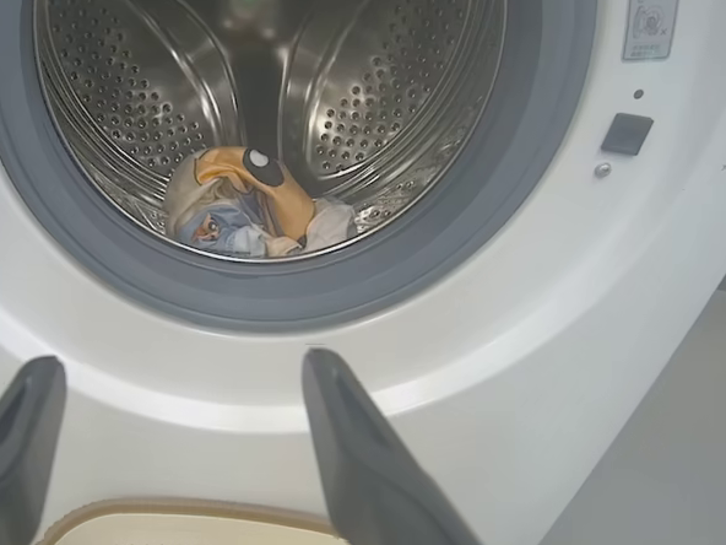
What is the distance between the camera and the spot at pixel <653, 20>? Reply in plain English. The distance from the camera to the spot at pixel <653, 20> comes out to 34.9 cm.
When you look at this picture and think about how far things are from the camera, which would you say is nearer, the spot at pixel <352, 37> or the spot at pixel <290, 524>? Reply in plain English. For the spot at pixel <352, 37> versus the spot at pixel <290, 524>, closer to the camera is the spot at pixel <290, 524>.
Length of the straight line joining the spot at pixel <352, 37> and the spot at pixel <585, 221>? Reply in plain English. The vector from the spot at pixel <352, 37> to the spot at pixel <585, 221> has a length of 34.7 cm.
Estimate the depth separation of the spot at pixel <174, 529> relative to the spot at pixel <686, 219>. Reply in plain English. From the camera, the spot at pixel <174, 529> is more distant than the spot at pixel <686, 219> by 6.0 cm.
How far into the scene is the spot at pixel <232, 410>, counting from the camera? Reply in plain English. The spot at pixel <232, 410> has a depth from the camera of 43.5 cm.
